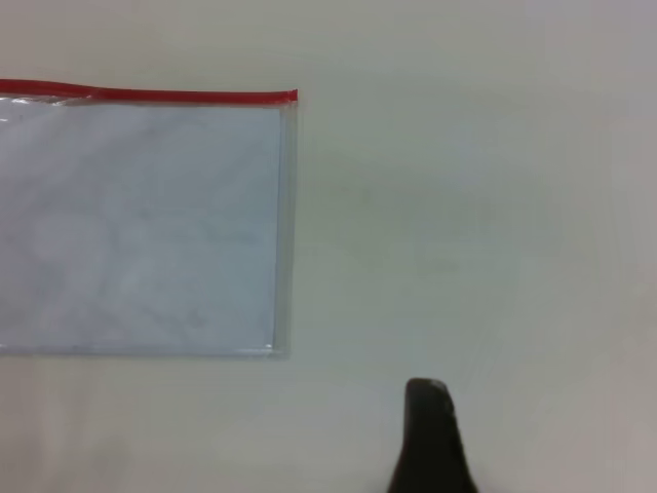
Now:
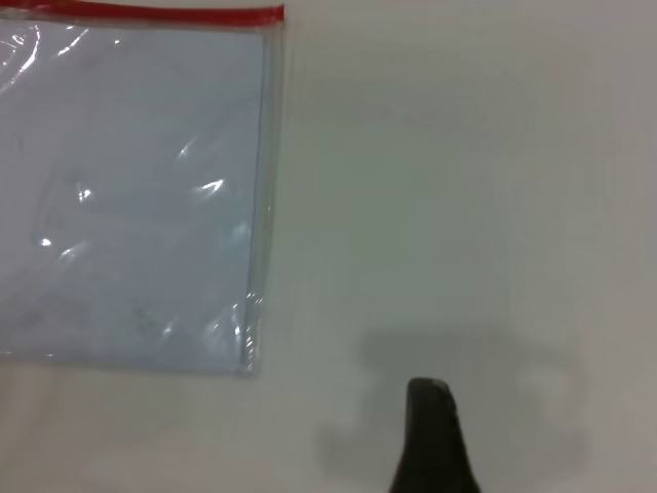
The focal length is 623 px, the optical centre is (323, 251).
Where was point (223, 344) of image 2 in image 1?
[255, 336]
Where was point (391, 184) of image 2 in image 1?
[384, 214]
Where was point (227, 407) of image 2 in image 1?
[255, 387]
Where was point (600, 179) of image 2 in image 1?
[547, 210]
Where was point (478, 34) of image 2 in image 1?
[448, 106]
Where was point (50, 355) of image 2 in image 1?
[114, 346]
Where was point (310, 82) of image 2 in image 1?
[321, 141]
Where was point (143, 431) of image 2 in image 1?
[186, 407]
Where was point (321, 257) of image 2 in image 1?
[330, 269]
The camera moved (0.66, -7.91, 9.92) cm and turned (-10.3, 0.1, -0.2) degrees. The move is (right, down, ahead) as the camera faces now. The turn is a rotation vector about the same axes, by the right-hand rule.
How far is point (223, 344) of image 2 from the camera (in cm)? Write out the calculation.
In image 1: (255, 336)
Lens distortion: small
Corrected for the turn = (255, 336) rotated by (10.3, -0.1, 0.2) degrees = (254, 223)
Shift in y = 223 - 344 = -121 px
Pixels from centre = 223 - 251 = -28 px
Depth = (focal length * move down - pixels from centre * move ahead) / shift = (623 * (-7.91) - (-28) * 9.92) / (-121) = (-4927.93 - (-277.76)) / (-121) = -4650.17 / (-121) = 38.4 cm
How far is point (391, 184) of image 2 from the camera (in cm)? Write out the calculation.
In image 1: (384, 214)
Lens distortion: small
Corrected for the turn = (384, 214) rotated by (10.3, -0.1, 0.2) degrees = (385, 99)
Shift in y = 99 - 184 = -85 px
Pixels from centre = 99 - 251 = -152 px
Depth = (focal length * move down - pixels from centre * move ahead) / shift = (623 * (-7.91) - (-152) * 9.92) / (-85) = (-4927.93 - (-1507.84)) / (-85) = -3420.09 / (-85) = 40.2 cm
